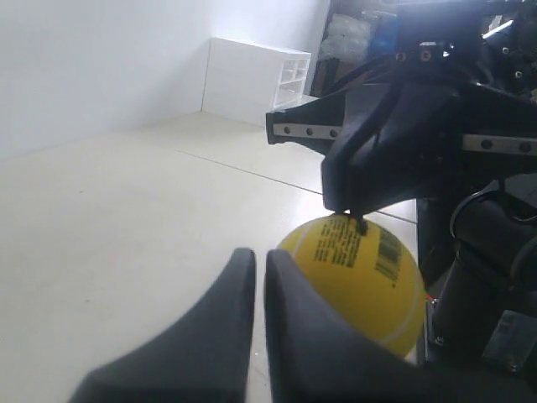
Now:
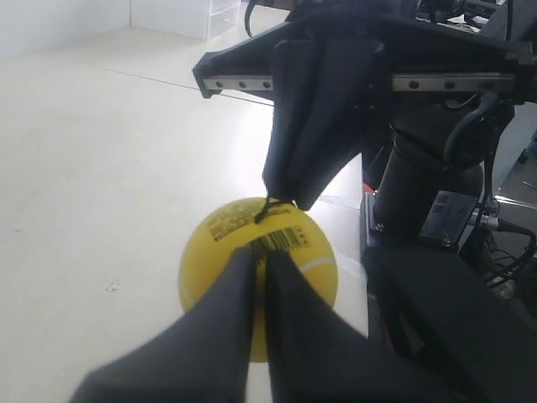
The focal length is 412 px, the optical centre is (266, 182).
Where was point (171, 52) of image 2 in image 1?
[236, 138]
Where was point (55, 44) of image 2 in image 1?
[136, 124]
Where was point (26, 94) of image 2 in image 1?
[107, 168]
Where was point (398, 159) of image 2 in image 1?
[461, 271]
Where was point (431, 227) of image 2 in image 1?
[496, 348]
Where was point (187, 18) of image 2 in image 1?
[253, 108]
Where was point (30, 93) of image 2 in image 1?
[110, 168]
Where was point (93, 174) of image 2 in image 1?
[158, 250]
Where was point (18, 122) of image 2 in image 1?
[97, 194]
